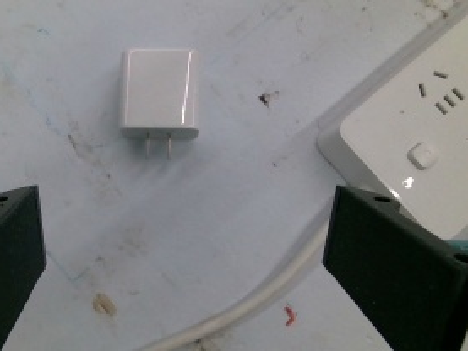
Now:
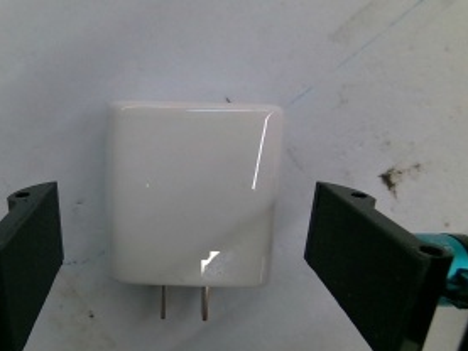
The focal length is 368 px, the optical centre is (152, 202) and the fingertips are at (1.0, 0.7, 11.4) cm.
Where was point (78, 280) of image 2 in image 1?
[102, 155]
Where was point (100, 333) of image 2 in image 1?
[113, 186]
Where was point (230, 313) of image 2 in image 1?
[186, 168]
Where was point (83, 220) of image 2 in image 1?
[106, 123]
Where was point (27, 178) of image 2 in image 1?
[78, 102]
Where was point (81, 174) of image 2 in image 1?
[106, 100]
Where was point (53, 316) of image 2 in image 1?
[86, 177]
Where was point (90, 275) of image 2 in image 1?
[109, 152]
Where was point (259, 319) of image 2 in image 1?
[202, 174]
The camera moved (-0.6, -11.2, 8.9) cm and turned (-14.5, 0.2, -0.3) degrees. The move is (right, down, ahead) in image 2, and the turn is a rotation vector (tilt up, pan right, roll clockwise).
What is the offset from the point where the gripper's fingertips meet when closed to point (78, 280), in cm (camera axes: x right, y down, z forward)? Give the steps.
In image 1: (102, 155)
Lens distortion: small
Without the rotation = (102, 155) rotated by (14.5, -0.2, 0.3) degrees = (98, 55)
Parallax in y = 55 - 280 = -225 px
Pixels from centre = 55 - 202 = -147 px
Depth = (focal length * move down - pixels from centre * move ahead) / parallax = (368 * (-11.2) - (-147) * 8.9) / (-225) = (-4121.6 - (-1308.3)) / (-225) = -2813.3 / (-225) = 12.5 cm
Right of the camera = (x - centre x) * depth / focal length = (78 - 152) * 12.5 / 368 = -2.5 cm
Down from the camera = (y - centre y) * depth / focal length = (280 - 202) * 12.5 / 368 = 2.6 cm
From the fingertips = (right, down, depth) - fingertips = (-2.5, 2.6, 12.5) - (1.0, 0.7, 11.4) = (-3.5, 1.9, 1.1) cm
Between the fingers? no
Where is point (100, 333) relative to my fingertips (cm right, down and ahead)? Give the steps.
In image 1: (113, 186)
Lens distortion: small
Without the rotation = (113, 186) rotated by (14.5, -0.2, 0.3) degrees = (110, 89)
Parallax in y = 89 - 333 = -244 px
Pixels from centre = 89 - 202 = -113 px
Depth = (focal length * move down - pixels from centre * move ahead) / parallax = (368 * (-11.2) - (-113) * 8.9) / (-244) = (-4121.6 - (-1005.7)) / (-244) = -3115.9 / (-244) = 12.8 cm
Right of the camera = (x - centre x) * depth / focal length = (100 - 152) * 12.8 / 368 = -1.8 cm
Down from the camera = (y - centre y) * depth / focal length = (333 - 202) * 12.8 / 368 = 4.6 cm
From the fingertips = (right, down, depth) - fingertips = (-1.8, 4.6, 12.8) - (1.0, 0.7, 11.4) = (-2.8, 3.9, 1.4) cm
Between the fingers? no
